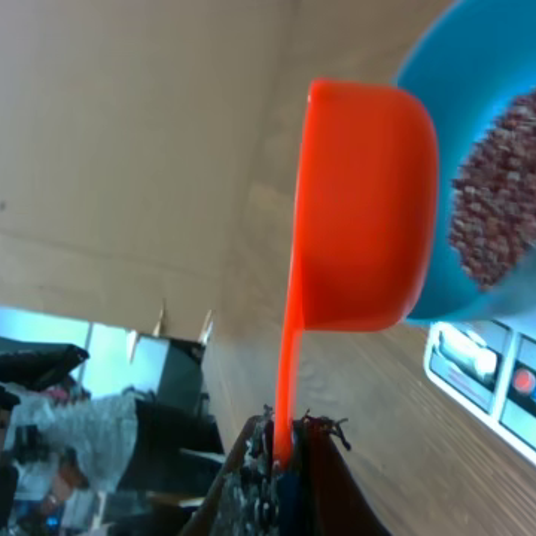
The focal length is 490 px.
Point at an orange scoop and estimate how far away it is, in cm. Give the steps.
Pixel: (367, 188)
Endpoints: (291, 272), (421, 285)
Span in the image = √((421 − 291)² + (285 − 272)²) = 131 px
Real span ≈ 2.8 cm
Distance from the camera = focal length × real span / span in the image = 490 × 2.8 / 131 = 10.5 cm
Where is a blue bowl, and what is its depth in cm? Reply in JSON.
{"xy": [502, 43], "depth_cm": 25.8}
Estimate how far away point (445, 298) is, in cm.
26.8
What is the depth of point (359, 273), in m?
0.100
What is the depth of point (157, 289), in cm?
99.7
